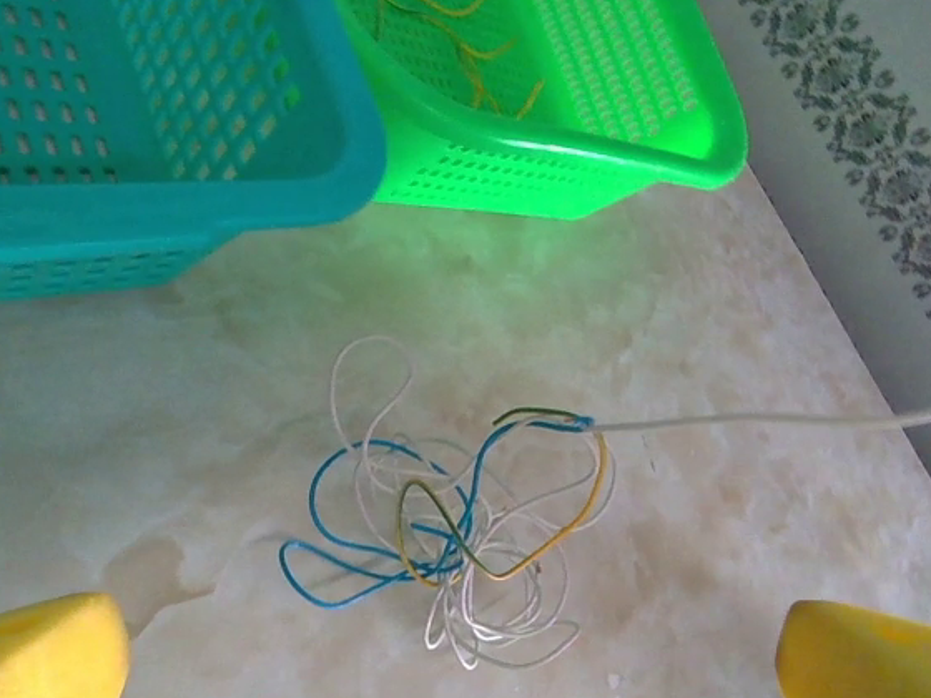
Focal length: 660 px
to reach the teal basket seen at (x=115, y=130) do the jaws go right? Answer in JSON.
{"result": false}

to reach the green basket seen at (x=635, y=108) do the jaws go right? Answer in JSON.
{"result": true}

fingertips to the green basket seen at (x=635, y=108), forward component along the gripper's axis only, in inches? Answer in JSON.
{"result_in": 14.5}

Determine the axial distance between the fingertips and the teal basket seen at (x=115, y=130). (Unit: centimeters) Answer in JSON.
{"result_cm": 20.8}

